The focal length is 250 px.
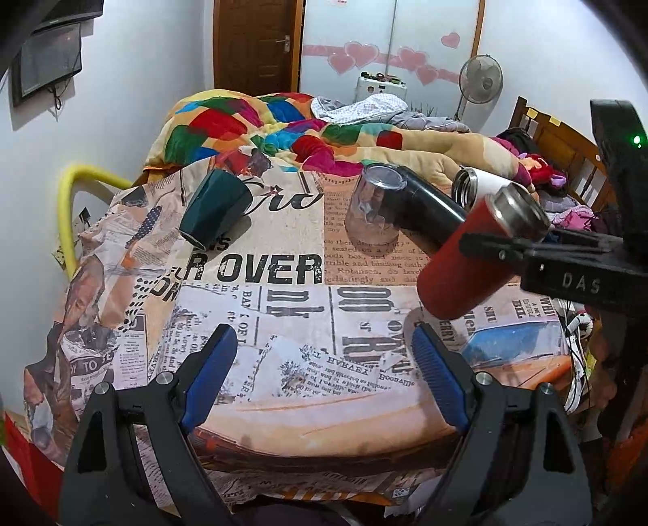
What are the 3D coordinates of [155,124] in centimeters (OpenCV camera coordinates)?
(-125.5, -100.8, 132.2)

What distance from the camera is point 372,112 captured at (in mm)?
837

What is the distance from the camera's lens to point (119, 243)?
13.68 inches

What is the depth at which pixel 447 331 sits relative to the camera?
0.789 feet

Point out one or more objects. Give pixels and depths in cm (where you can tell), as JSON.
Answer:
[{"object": "yellow tube", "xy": [65, 204]}, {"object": "table", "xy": [284, 308], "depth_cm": 25.0}, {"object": "colourful quilt", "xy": [251, 121], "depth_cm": 70.4}, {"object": "red cup", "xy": [466, 263], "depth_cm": 15.5}, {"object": "clear glass", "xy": [375, 206]}, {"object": "dark green cup", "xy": [215, 213], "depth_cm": 26.8}]

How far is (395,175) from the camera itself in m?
0.274

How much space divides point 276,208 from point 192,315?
191mm

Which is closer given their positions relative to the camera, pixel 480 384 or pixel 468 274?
pixel 480 384

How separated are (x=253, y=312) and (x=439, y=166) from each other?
0.635 meters

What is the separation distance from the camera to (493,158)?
0.598 m

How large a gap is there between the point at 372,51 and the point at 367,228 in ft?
6.788

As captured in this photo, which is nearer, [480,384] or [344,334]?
[480,384]

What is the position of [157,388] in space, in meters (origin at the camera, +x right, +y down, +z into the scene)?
(-0.058, 0.044, 0.063)

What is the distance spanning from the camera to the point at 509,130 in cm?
107.3

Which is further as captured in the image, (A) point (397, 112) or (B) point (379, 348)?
(A) point (397, 112)

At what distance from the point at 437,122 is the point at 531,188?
0.434m

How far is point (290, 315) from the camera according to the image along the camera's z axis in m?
0.245

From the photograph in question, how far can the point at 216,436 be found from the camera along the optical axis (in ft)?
0.526
